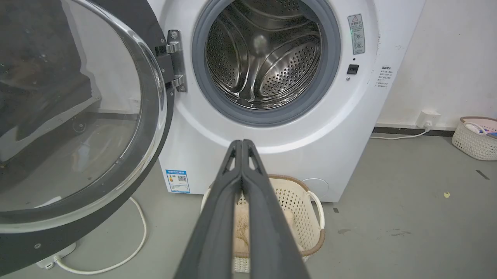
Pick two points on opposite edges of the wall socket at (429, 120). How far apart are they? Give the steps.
Real size ≈ 10.6 cm
Opposite edges: (419, 115), (436, 123)
Size in the image = √((436 − 419)² + (123 − 115)²) = 19 px
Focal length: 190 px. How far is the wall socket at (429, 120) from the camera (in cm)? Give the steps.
Depth = focal length × real size ÷ size in the image = 190 × 10.6 ÷ 19 = 106.0 cm
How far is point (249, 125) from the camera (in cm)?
53.5
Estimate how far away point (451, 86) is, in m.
0.954
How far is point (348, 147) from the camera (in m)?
0.531
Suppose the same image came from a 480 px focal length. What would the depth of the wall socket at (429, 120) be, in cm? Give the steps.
Depth = focal length × real size ÷ size in the image = 480 × 10.6 ÷ 19 = 267.8 cm
